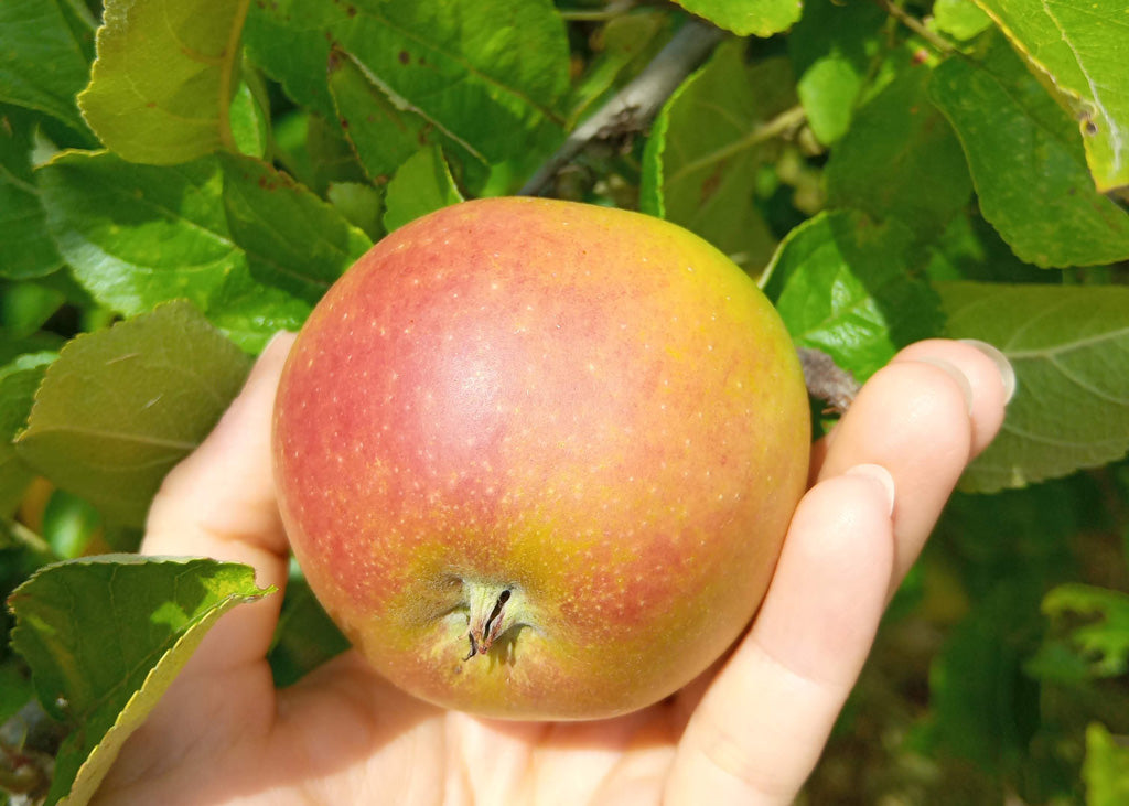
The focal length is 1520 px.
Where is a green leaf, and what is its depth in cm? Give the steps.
Pixel: (159, 243)
Endpoints: (40, 171), (299, 326)
Size in pixels = √((299 − 40)² + (326 − 171)²) = 302 px
Real size ≈ 5.4 cm
Distance = focal length × real size ÷ size in pixels = 1520 × 5.4 ÷ 302 = 27.2 cm
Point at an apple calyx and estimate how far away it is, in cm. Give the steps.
Pixel: (488, 615)
Endpoints: (469, 659), (500, 584)
Size in pixels = √((500 − 469)² + (659 − 584)²) = 81 px
Real size ≈ 1.2 cm
Distance = focal length × real size ÷ size in pixels = 1520 × 1.2 ÷ 81 = 22.5 cm
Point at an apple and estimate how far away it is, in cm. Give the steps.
Pixel: (538, 455)
Endpoints: (281, 509), (805, 400)
Size in pixels = √((805 − 281)² + (509 − 400)²) = 535 px
Real size ≈ 7.9 cm
Distance = focal length × real size ÷ size in pixels = 1520 × 7.9 ÷ 535 = 22.4 cm
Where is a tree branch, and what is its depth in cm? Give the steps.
Pixel: (636, 96)
Endpoints: (520, 193), (717, 29)
Size in pixels = √((717 − 520)² + (193 − 29)²) = 256 px
Real size ≈ 4.5 cm
Distance = focal length × real size ÷ size in pixels = 1520 × 4.5 ÷ 256 = 26.7 cm
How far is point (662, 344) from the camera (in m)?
0.220
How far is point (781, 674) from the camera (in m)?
0.246
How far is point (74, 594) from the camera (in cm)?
23.9
